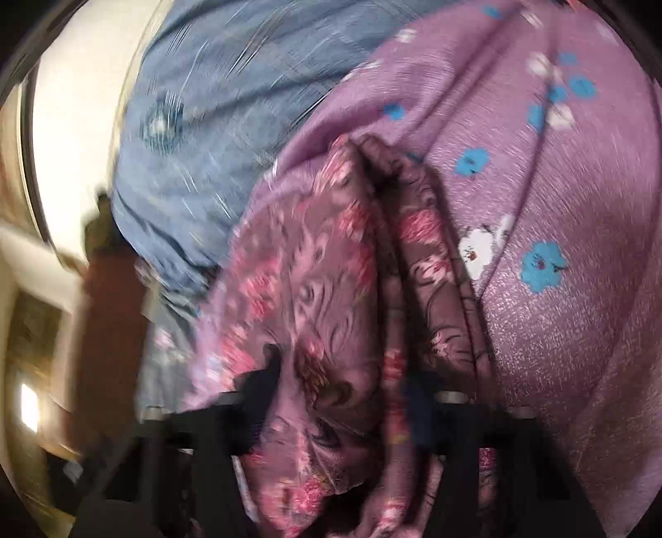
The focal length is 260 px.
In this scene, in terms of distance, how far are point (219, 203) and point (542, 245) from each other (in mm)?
517

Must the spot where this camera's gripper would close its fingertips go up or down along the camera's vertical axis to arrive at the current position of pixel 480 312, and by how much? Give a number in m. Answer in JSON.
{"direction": "up", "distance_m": 0.022}

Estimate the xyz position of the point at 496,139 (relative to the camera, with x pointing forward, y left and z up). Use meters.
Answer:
(0.116, -0.100, 0.089)

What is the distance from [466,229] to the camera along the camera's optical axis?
0.405ft

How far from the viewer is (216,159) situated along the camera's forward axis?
15.40 inches

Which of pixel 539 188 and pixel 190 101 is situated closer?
pixel 539 188

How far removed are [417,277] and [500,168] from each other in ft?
0.269

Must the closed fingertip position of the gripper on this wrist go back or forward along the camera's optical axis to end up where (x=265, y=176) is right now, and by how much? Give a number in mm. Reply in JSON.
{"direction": "forward", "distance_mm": 255}

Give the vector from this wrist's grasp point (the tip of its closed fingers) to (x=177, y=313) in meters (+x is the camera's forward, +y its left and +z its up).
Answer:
(0.502, 0.458, -0.052)

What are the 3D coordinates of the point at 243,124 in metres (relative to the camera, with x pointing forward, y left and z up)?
(0.334, 0.149, 0.256)

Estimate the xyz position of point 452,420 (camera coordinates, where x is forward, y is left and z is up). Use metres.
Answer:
(0.065, -0.036, -0.043)

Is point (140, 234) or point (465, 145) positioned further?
point (140, 234)

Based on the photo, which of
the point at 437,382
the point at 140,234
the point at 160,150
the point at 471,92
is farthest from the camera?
the point at 140,234

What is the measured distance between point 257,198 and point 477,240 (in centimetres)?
37.6

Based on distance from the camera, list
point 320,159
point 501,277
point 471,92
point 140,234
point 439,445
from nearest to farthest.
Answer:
point 439,445, point 501,277, point 471,92, point 320,159, point 140,234

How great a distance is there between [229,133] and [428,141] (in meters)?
0.344

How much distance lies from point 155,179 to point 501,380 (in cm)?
67.0

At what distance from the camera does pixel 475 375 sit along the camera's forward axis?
0.092 meters

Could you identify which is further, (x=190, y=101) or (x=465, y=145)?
(x=190, y=101)

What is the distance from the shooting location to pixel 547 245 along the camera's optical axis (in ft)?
0.288

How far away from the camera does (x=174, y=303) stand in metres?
0.653

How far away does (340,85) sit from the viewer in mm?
196

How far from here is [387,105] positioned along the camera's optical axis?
0.188 metres

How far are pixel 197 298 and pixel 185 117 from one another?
475mm

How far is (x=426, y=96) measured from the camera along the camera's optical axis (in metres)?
0.158

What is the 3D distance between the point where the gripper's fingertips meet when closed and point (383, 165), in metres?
0.113

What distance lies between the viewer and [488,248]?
109 millimetres
